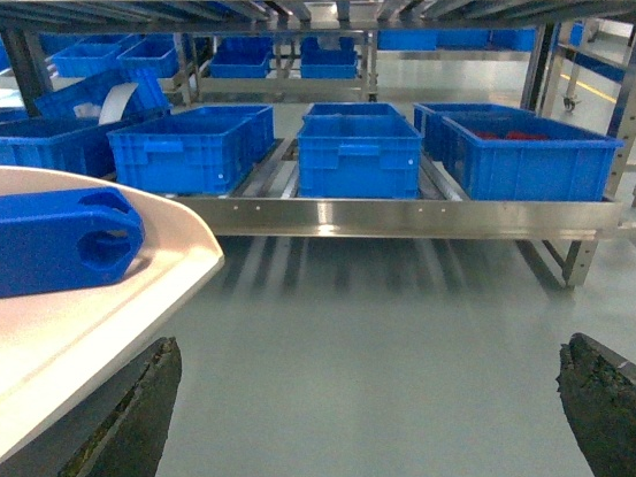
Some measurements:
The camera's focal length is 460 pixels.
Query: In this picture, how far from the camera is the steel shelf at (x=406, y=214) in centimeters? Answer in JSON.
Result: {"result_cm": 117.3}
Query: I need the actual distance from pixel (x=553, y=262) to the steel shelf at (x=406, y=214), not the on-screen one. Report lengths in centimeters. Answer in JSON.
Result: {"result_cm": 72.9}
Query: Work out how far pixel (x=145, y=261) is from pixel (x=529, y=164). Report lengths in centimeters. Answer in JSON.
Result: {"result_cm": 108.1}
Query: Please tell me the depth of pixel (x=419, y=191) as seen from the camera. Report lengths in centimeters. Answer in JSON.
Result: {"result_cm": 128.4}
Query: What distance is pixel (x=145, y=261) from the camera at in centimeters? Answer in JSON.
Result: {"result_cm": 28.4}
